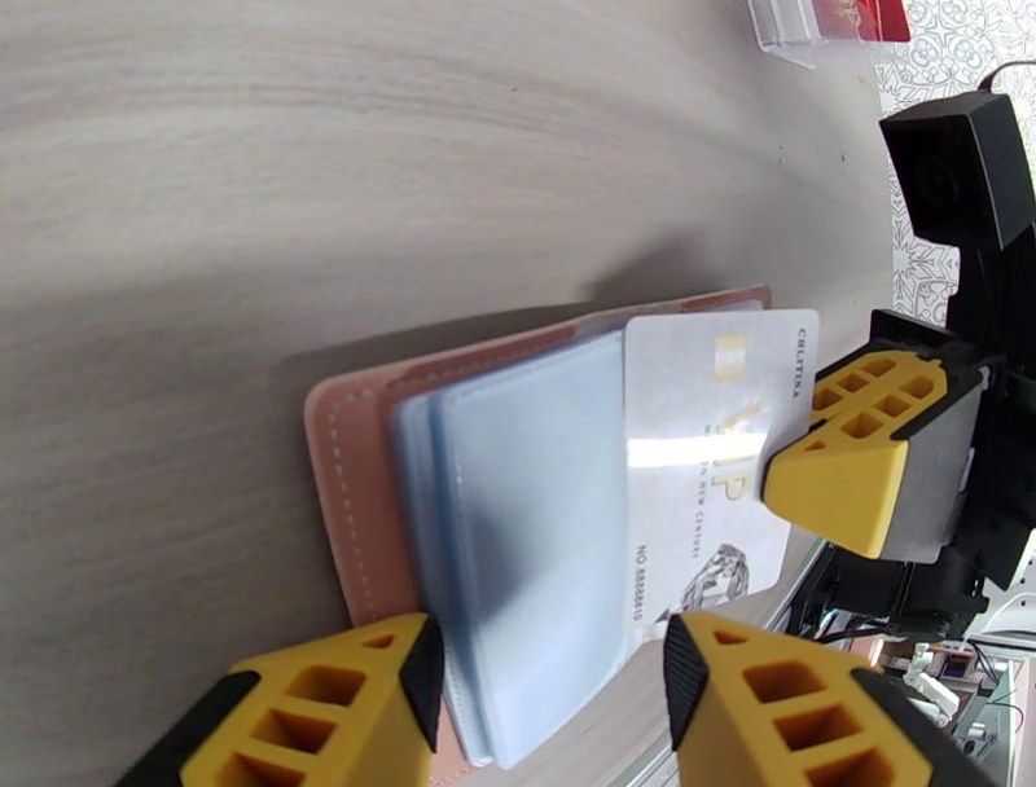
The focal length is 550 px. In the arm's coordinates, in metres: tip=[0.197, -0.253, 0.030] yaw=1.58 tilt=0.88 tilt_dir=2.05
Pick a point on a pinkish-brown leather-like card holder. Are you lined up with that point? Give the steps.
Pinkish-brown leather-like card holder: at (343, 493)
Where the gripper would land if lowered vertically: (500, 628)
Offset right in the picture ≈ -0.026 m
Offset up in the picture ≈ 0.032 m
Picture right, in the arm's axes = (cos(yaw), sin(yaw)) = (cos(1.58), sin(1.58)) = (-0.009, 1.000)
Picture up, in the arm's axes = (-sin(yaw), cos(yaw)) = (-1.000, -0.009)
Move = offset right * picture right + offset up * picture up = -0.026 * (-0.009, 1.000) + 0.032 * (-1.000, -0.009) = (-0.032, -0.026) m
Goal = tip + move = (0.197, -0.253) + (-0.032, -0.026) = (0.165, -0.279) m
Length of the move = sqrt((-0.032)^2 + (-0.026)^2) = 0.041 m
Lined up (within 0.02 m)? 0.041 >= 0.02, so no
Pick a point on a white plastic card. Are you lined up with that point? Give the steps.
White plastic card: at (705, 440)
Where the gripper would land if lowered vertically: (500, 628)
Offset right in the picture ≈ 0.054 m
Offset up in the picture ≈ 0.031 m
Picture right, in the arm's axes = (cos(yaw), sin(yaw)) = (cos(1.58), sin(1.58)) = (-0.009, 1.000)
Picture up, in the arm's axes = (-sin(yaw), cos(yaw)) = (-1.000, -0.009)
Move = offset right * picture right + offset up * picture up = 0.054 * (-0.009, 1.000) + 0.031 * (-1.000, -0.009) = (-0.031, 0.054) m
Goal = tip + move = (0.197, -0.253) + (-0.031, 0.054) = (0.166, -0.199) m
Length of the move = sqrt((-0.031)^2 + 0.054^2) = 0.062 m
Lined up (within 0.02 m)? 0.062 >= 0.02, so no
